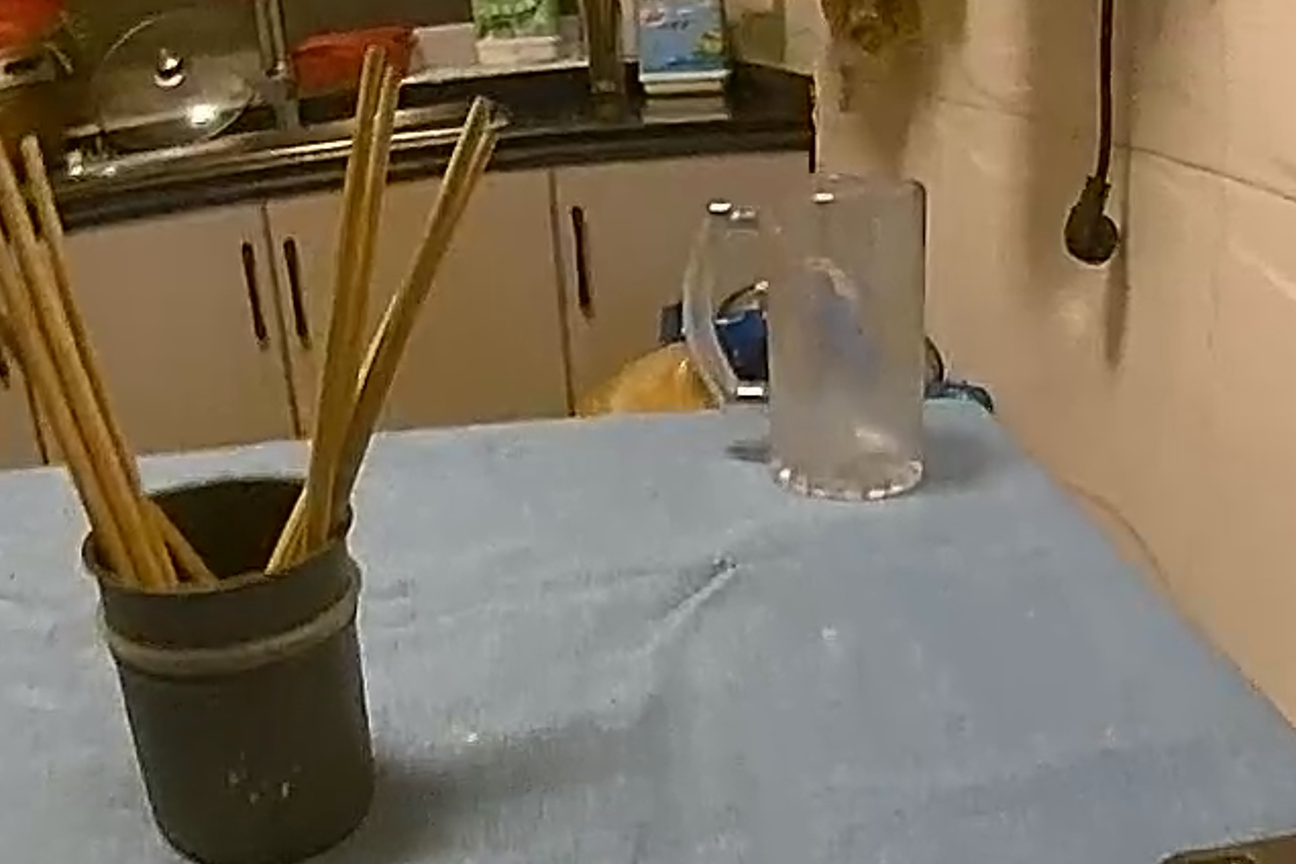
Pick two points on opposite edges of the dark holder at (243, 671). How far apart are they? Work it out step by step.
Real size ~ 12.4 cm
Opposite edges: (200, 483), (299, 859)
Size in the image = sqrt((299 - 200)**2 + (859 - 483)**2) = 389 px
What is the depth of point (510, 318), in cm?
158.8
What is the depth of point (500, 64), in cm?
194.4
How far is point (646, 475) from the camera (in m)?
0.638
